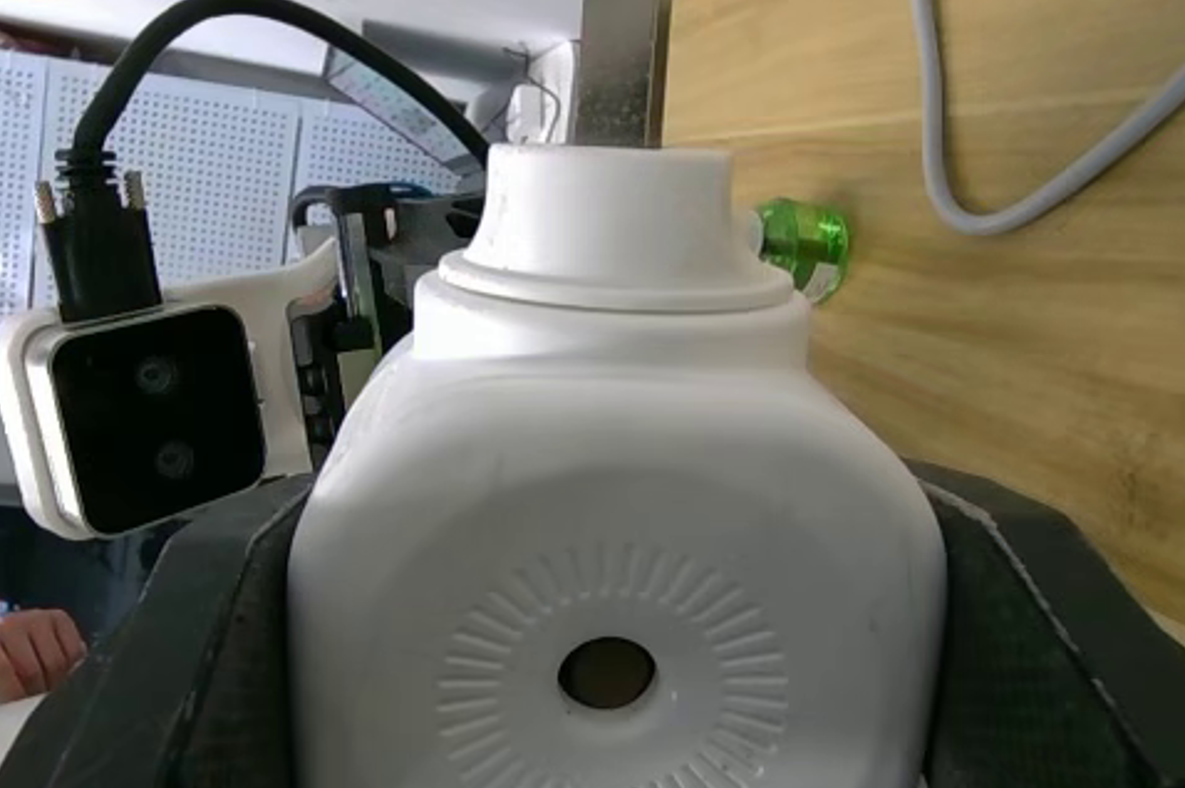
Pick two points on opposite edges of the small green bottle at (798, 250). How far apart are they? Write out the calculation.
Real size ≈ 3.5 cm
Endpoints: (765, 243), (847, 261)
Apparent size = √((847 − 765)² + (261 − 243)²) = 84 px
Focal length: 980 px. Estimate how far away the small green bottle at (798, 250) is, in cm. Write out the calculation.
Depth = focal length × real size / apparent size = 980 × 3.5 / 84 = 40.8 cm
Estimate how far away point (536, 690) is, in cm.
8.3
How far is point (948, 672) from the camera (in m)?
0.083
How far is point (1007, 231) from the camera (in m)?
0.322
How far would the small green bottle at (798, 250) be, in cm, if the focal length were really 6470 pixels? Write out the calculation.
Depth = focal length × real size / apparent size = 6470 × 3.5 / 84 = 269.6 cm
